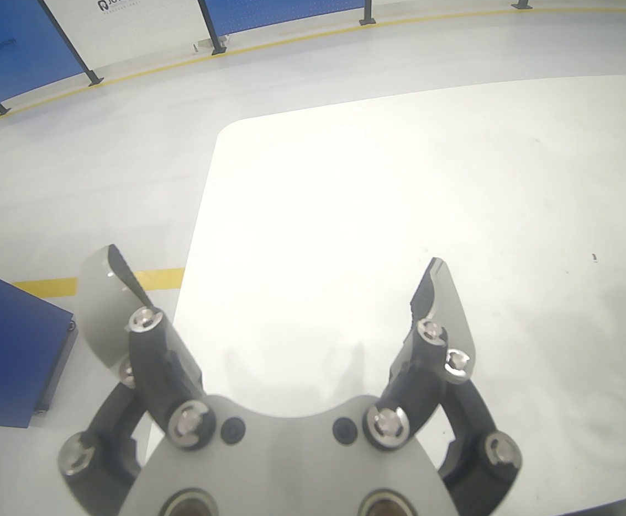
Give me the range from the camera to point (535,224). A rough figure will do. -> Approx. 0.3 m.
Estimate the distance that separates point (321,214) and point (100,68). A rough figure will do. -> Approx. 3.8 m.
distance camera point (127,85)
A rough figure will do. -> Approx. 2.4 m.
